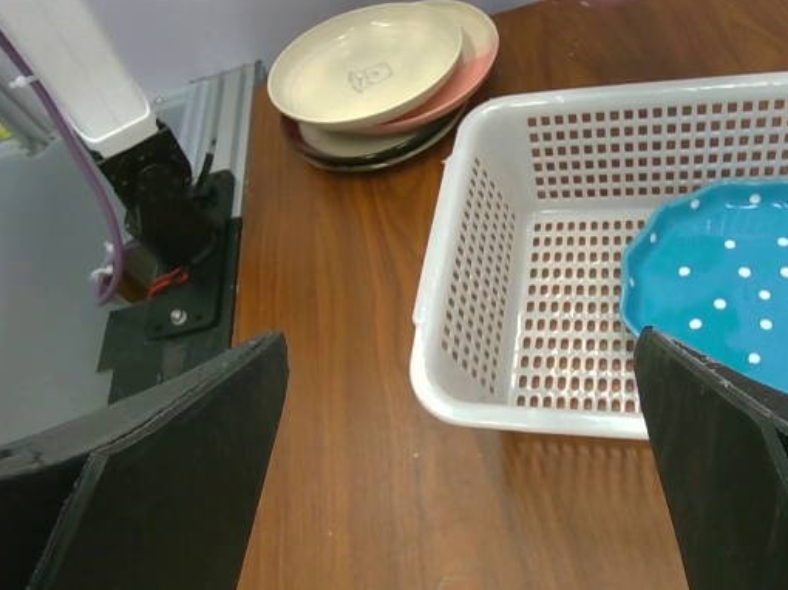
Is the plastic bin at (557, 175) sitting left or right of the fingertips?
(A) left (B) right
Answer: B
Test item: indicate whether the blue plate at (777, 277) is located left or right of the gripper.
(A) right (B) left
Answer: A
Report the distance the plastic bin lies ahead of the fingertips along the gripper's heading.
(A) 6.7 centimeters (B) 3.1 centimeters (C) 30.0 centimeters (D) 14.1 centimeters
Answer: C
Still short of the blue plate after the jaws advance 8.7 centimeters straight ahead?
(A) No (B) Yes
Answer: B
